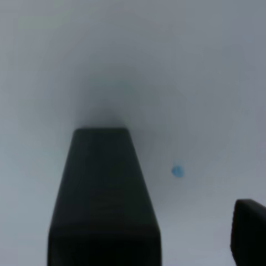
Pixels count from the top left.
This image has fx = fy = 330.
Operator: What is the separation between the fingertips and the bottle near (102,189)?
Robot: About 1.1 centimeters.
